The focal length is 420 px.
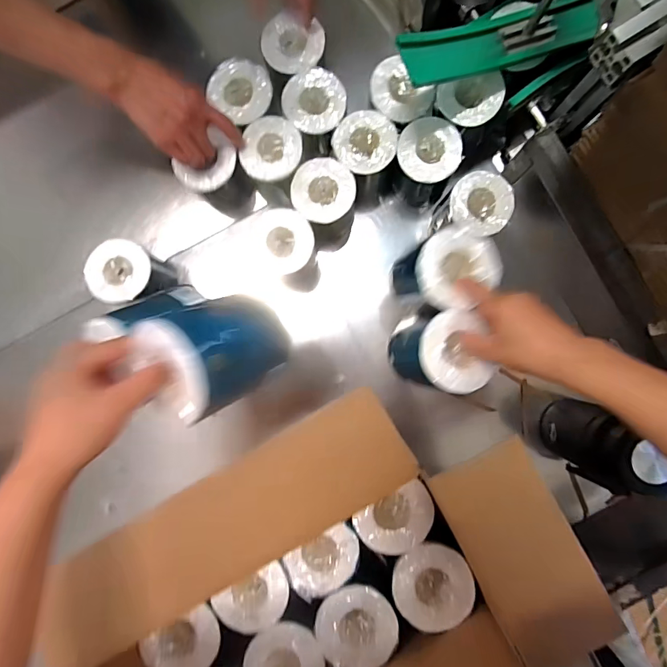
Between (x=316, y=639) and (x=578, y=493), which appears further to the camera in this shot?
(x=578, y=493)

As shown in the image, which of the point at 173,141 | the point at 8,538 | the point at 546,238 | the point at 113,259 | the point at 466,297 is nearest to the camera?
the point at 8,538

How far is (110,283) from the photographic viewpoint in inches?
24.00

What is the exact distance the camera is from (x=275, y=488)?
36.5 cm

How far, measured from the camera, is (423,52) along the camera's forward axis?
0.495 m

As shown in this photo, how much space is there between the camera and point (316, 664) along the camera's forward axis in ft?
1.593

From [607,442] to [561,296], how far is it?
28.0 cm

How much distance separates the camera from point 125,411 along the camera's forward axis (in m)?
0.340

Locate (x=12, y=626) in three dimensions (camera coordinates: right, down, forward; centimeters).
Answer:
(-21.1, 19.3, 27.7)

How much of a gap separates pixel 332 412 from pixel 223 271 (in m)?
0.447

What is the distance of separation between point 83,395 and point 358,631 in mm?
404

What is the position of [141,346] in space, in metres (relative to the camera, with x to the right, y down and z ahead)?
(-0.163, 0.011, 0.357)

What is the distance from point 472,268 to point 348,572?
379 mm

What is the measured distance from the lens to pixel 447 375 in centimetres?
46.3

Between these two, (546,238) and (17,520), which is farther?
(546,238)

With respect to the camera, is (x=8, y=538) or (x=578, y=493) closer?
(x=8, y=538)

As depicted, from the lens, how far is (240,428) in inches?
29.69

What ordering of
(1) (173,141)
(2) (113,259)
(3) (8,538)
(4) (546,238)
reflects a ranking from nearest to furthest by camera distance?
1. (3) (8,538)
2. (1) (173,141)
3. (2) (113,259)
4. (4) (546,238)

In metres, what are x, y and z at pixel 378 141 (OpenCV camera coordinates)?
(0.065, -0.277, 0.607)

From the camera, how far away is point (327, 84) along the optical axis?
0.607 m

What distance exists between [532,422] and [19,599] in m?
0.703

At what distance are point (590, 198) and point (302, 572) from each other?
592mm

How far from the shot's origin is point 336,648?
1.589 ft
